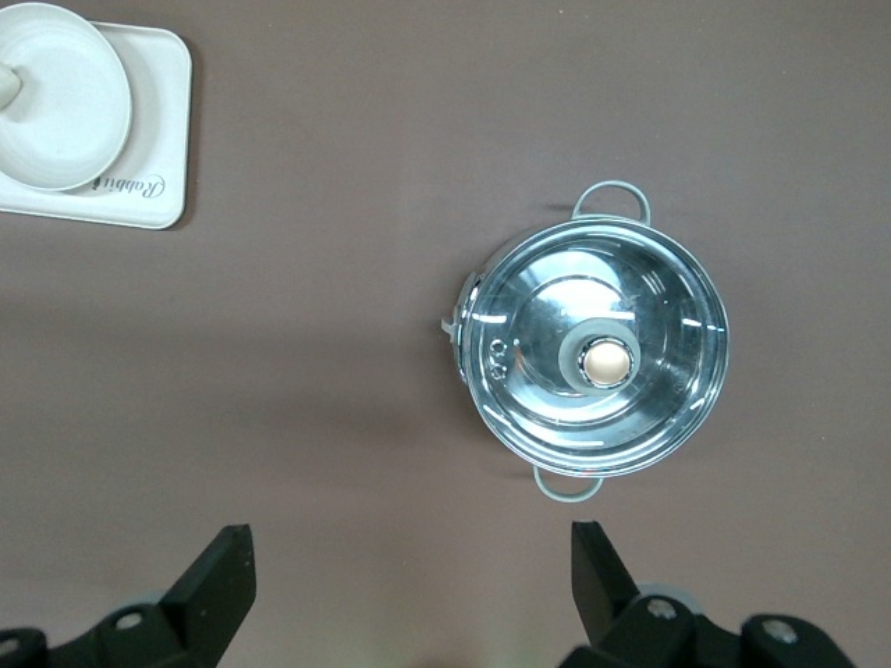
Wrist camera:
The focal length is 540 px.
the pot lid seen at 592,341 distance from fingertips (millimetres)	313
